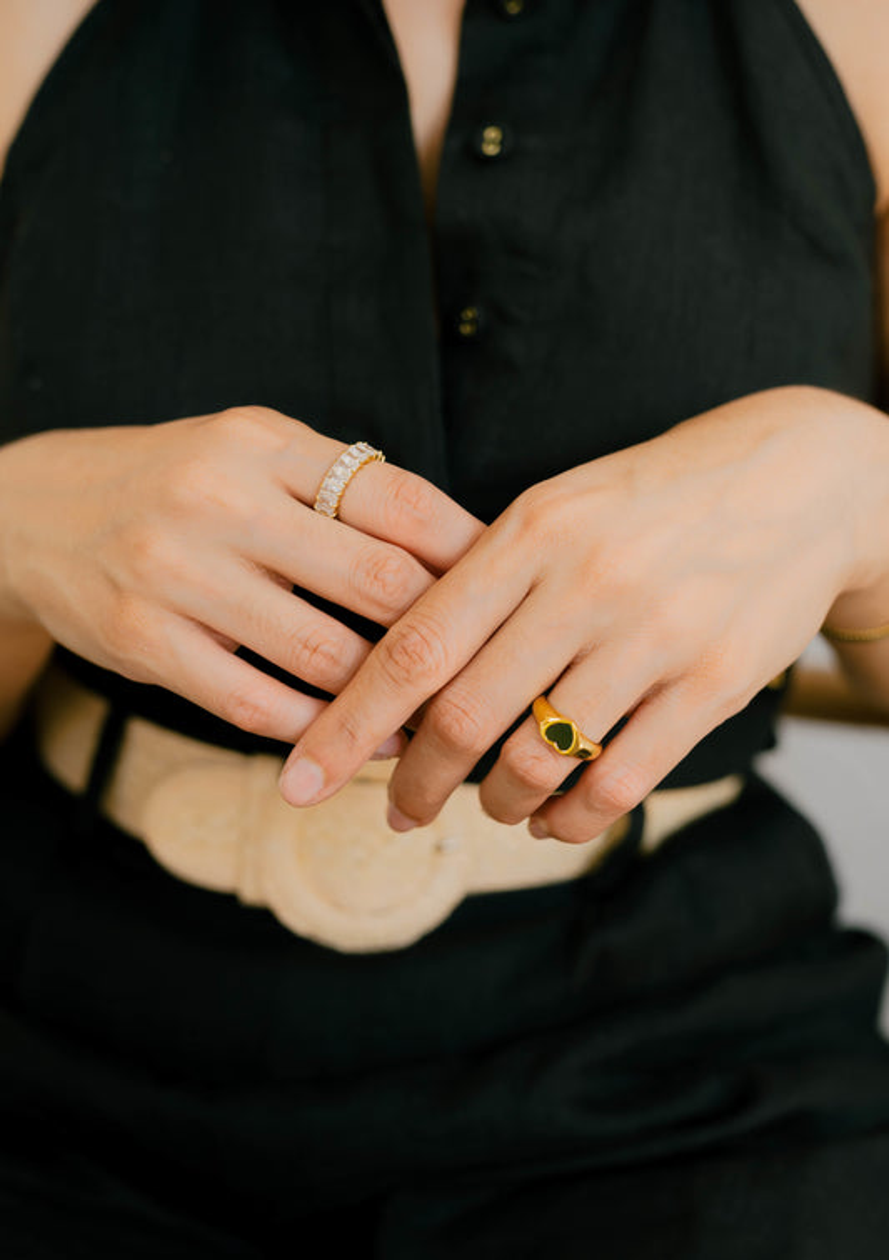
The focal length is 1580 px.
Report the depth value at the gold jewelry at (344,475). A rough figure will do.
37 centimetres.

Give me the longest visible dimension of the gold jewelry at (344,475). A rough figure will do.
2 centimetres.

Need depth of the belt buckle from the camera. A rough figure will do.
43 centimetres.

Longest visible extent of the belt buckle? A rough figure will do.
9 centimetres.

